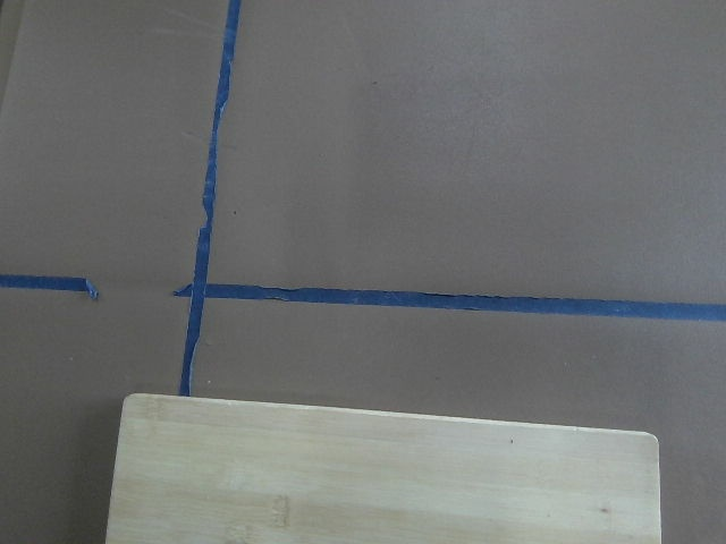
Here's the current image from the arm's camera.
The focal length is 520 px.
Relative to the camera, the spot at (204, 396) sits at a depth of 36.4 centimetres.
From the viewpoint of this photo, the spot at (450, 355) is 34.3 centimetres away.
The spot at (221, 435) appears at a camera distance of 34.2 centimetres.
